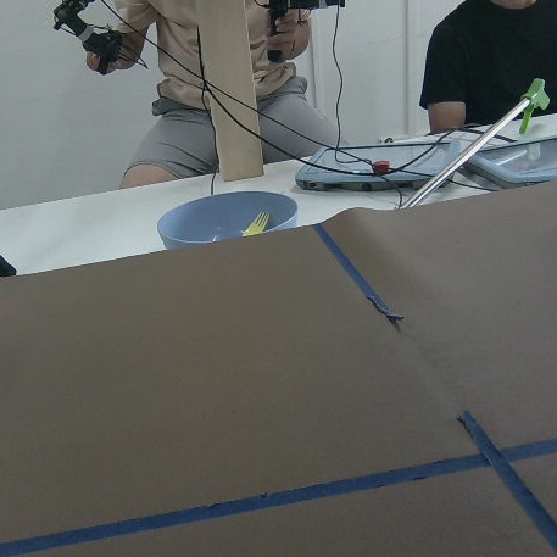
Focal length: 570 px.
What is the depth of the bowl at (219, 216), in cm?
80.2
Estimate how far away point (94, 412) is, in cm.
42.1
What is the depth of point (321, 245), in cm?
62.7
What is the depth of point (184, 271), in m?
0.622
